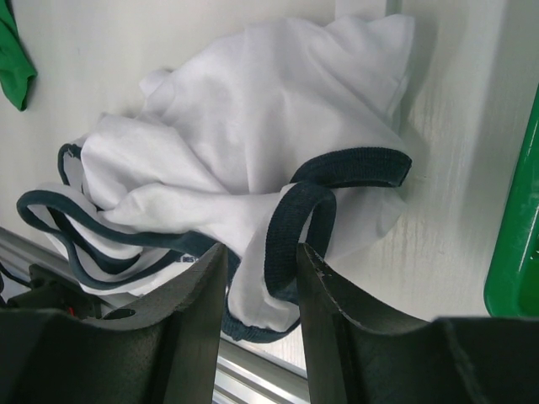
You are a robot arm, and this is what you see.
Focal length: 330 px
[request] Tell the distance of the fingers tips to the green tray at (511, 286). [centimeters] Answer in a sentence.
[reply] That's about 10.2 cm.
